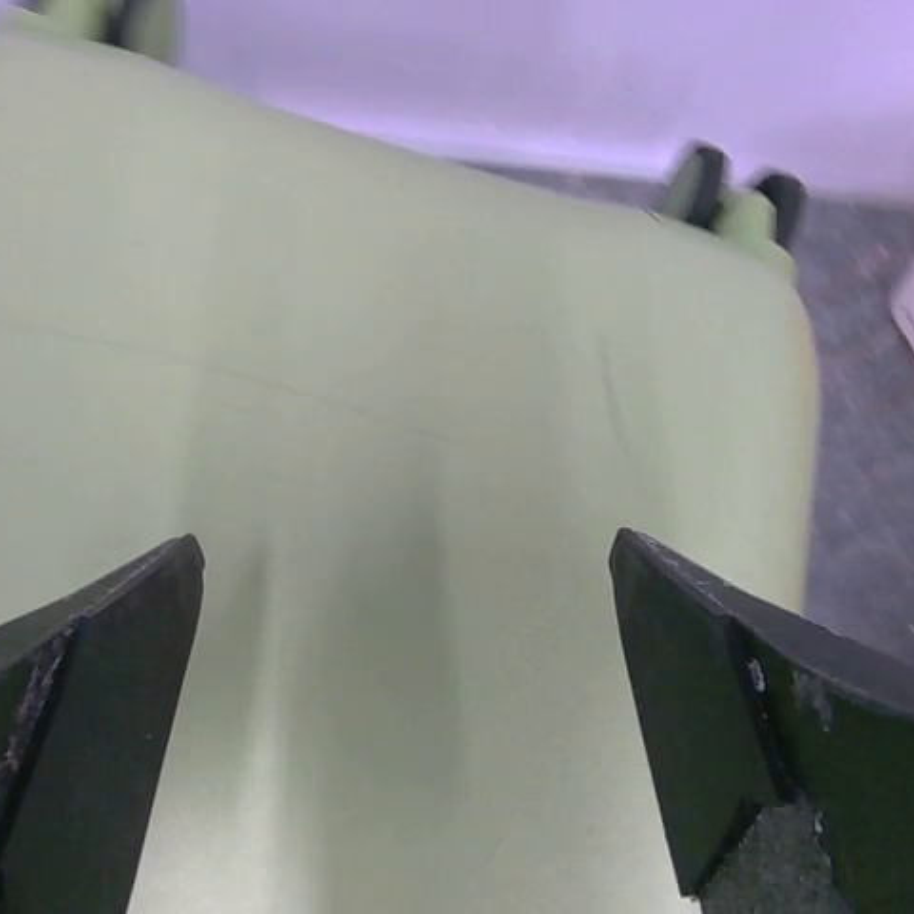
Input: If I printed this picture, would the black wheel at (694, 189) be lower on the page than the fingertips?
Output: no
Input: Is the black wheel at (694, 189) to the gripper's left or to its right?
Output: right
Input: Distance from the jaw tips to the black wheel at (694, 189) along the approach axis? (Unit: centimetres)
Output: 19.7
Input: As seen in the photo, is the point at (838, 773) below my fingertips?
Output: yes
